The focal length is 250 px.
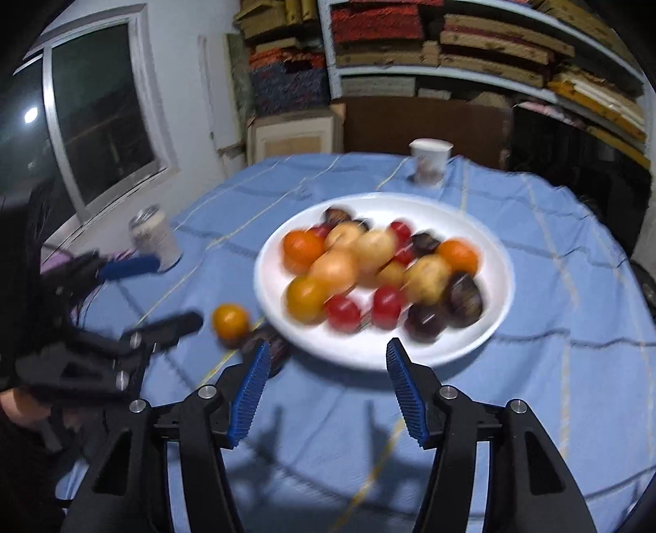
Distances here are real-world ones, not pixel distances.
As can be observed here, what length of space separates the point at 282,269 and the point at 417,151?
32.0 centimetres

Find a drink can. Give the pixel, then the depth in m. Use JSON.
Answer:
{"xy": [155, 236], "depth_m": 0.290}

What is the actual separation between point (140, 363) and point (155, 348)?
1.7cm

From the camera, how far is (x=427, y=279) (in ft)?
0.652

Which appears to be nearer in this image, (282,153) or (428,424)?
(428,424)

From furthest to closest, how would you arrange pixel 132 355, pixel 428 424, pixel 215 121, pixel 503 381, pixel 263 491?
pixel 215 121
pixel 503 381
pixel 263 491
pixel 132 355
pixel 428 424

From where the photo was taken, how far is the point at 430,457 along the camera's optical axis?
130 millimetres

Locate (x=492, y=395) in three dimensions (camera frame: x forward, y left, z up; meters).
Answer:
(0.152, -0.126, -0.090)

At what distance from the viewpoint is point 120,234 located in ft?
3.068

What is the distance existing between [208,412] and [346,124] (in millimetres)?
1409

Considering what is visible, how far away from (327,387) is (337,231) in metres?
0.157

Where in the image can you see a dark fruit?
[275, 349]

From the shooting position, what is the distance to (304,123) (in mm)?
1208

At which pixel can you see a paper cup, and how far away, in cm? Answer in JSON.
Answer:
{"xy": [429, 160], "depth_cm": 37.8}

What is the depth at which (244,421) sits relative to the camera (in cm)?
7.3

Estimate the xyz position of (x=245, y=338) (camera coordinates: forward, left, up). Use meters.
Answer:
(0.201, 0.071, -0.050)

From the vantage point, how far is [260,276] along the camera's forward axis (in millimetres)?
227

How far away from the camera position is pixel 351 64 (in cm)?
94.7

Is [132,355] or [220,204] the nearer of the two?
[132,355]

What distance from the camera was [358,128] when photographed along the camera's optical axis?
3.784 feet

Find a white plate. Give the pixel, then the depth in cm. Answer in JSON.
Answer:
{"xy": [492, 290], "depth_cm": 20.2}

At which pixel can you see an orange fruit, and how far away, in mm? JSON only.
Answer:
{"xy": [230, 321], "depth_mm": 203}
